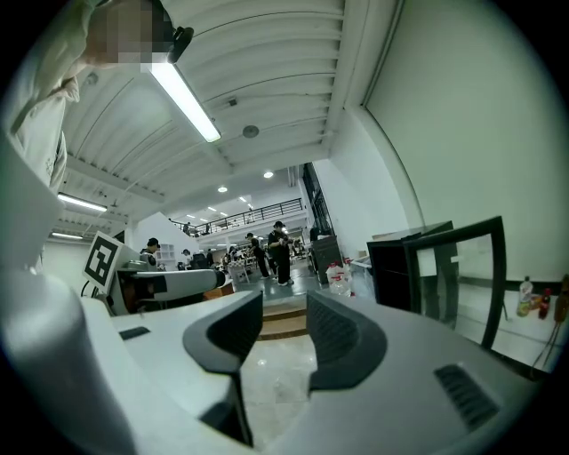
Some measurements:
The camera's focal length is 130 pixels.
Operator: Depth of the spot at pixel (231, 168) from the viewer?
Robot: The spot at pixel (231, 168) sits about 241.1 cm away.
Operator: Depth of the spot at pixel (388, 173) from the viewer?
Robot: The spot at pixel (388, 173) sits about 109.1 cm away.
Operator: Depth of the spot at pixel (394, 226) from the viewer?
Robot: The spot at pixel (394, 226) sits about 118.6 cm away.
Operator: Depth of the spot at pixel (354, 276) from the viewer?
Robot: The spot at pixel (354, 276) sits about 133.2 cm away.
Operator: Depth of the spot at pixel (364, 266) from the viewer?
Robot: The spot at pixel (364, 266) sits about 108.7 cm away.
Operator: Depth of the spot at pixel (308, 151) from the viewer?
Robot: The spot at pixel (308, 151) sits about 240.3 cm away.
